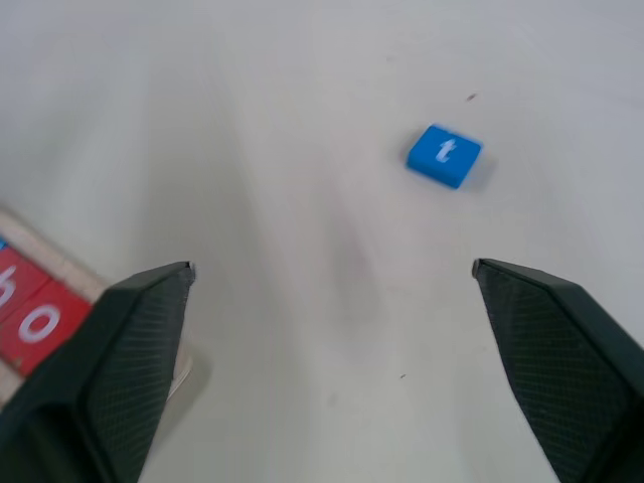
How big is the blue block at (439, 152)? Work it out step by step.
True span ~ 3.0 cm
Edge pixels: (416, 142), (470, 167)
Span in pixels = sqrt((470 - 416)**2 + (167 - 142)**2) = 60 px
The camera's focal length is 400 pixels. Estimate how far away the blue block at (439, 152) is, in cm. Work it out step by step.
Distance = focal length * true span / span in pixels = 400 * 3.0 / 60 = 20.0 cm
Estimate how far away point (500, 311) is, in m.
0.091
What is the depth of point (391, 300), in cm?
17.0
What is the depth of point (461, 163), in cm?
20.0
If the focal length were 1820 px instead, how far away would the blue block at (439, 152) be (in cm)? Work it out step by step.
Distance = focal length * true span / span in pixels = 1820 * 3.0 / 60 = 91.0 cm
